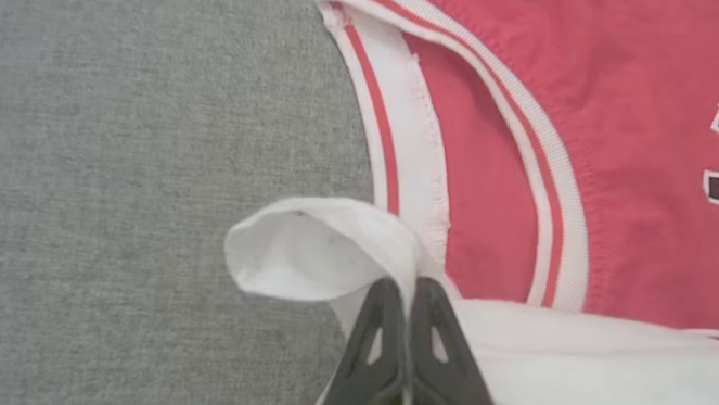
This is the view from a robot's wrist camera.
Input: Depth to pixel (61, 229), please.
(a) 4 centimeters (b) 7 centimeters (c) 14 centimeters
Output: c
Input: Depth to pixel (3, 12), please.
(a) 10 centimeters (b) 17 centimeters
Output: b
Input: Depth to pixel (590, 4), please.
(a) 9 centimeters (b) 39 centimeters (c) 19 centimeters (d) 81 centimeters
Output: c
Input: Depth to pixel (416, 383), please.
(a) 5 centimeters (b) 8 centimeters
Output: b
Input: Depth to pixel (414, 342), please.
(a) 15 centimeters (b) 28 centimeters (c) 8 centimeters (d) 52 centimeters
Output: c
